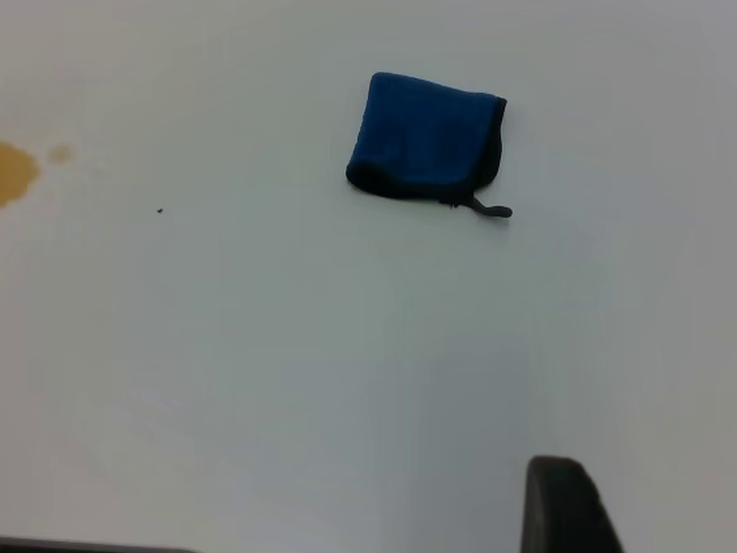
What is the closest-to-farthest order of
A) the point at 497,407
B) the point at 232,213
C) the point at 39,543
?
the point at 39,543 → the point at 497,407 → the point at 232,213

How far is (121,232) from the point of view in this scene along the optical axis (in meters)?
0.571

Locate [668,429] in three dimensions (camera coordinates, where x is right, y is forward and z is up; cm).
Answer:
(18.7, 50.0, -9.6)

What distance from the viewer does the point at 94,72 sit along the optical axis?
659mm

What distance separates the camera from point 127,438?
0.485 m

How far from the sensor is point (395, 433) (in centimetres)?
49.2

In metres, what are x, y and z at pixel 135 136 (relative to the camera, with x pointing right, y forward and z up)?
(-0.182, 0.622, 0.110)

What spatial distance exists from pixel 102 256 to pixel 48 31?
0.248m

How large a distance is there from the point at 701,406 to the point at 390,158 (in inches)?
10.82

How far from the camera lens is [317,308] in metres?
0.541

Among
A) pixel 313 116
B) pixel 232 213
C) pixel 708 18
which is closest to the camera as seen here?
pixel 232 213

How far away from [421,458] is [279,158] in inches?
10.32

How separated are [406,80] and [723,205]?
0.856 feet

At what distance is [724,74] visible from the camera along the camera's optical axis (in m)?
0.681

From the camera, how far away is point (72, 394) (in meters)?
0.500

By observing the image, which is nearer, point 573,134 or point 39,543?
point 39,543

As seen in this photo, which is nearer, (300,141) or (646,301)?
(646,301)

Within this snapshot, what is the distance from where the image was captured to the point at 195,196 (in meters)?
0.591

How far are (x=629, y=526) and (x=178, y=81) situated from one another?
0.475 m

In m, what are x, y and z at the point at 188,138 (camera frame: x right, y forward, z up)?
(-0.141, 0.623, 0.108)

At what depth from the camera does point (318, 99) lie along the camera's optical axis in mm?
652

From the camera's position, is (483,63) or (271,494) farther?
(483,63)

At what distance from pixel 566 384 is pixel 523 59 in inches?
12.05
